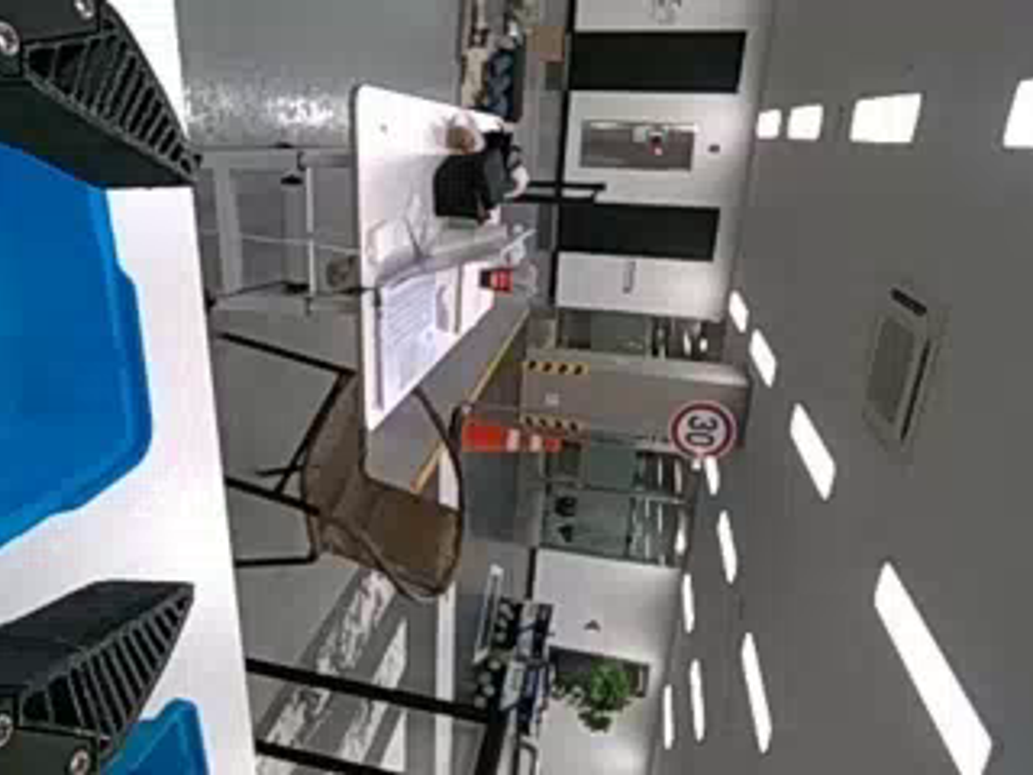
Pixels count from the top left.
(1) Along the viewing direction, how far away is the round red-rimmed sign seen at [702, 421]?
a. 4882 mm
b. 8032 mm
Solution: a.
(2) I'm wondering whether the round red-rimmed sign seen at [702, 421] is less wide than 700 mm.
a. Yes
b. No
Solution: a.
